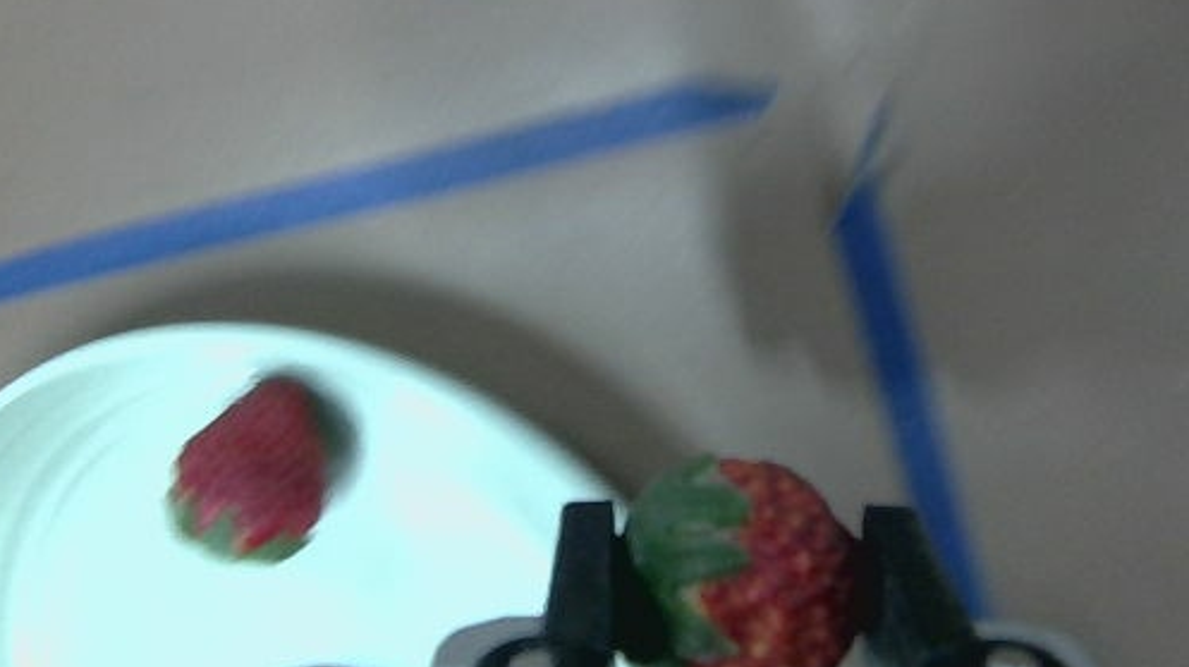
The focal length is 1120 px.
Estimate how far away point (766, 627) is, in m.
0.138
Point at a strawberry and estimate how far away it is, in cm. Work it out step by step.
Position in the image: (745, 560)
Edges: (649, 591), (855, 591)
Size in pixels = 855 - 649 = 206 px
Actual size ≈ 2.6 cm
Depth = focal length * actual size / size in pixels = 1120 * 2.6 / 206 = 14.1 cm
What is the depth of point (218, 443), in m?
0.230
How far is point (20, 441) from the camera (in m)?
0.243
